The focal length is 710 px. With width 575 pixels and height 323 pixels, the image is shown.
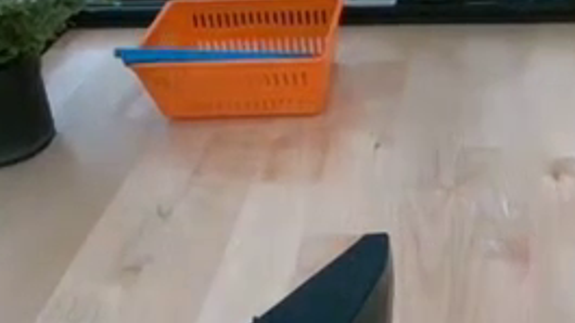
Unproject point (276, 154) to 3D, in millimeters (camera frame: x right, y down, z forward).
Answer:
(-6, -5, 530)

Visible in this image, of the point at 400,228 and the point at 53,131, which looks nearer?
the point at 400,228

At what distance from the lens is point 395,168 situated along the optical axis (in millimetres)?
494

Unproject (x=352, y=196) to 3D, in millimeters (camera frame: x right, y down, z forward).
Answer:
(45, 23, 478)

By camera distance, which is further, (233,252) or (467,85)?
(467,85)

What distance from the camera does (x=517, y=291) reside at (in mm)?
385

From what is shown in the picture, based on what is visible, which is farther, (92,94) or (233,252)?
(92,94)

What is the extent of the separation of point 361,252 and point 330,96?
1.608ft

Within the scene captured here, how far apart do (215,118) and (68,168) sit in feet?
0.367

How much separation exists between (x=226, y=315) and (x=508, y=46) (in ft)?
1.144

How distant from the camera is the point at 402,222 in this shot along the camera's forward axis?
44.9 centimetres

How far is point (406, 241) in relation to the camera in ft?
1.425

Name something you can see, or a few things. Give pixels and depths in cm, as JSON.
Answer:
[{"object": "blue pencil", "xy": [207, 57], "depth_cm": 53.9}]

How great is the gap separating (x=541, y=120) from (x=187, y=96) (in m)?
0.271

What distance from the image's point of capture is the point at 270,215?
0.478m

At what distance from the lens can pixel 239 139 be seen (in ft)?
1.816

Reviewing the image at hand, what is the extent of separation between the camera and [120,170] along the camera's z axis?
0.548m

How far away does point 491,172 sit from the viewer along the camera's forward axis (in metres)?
0.472
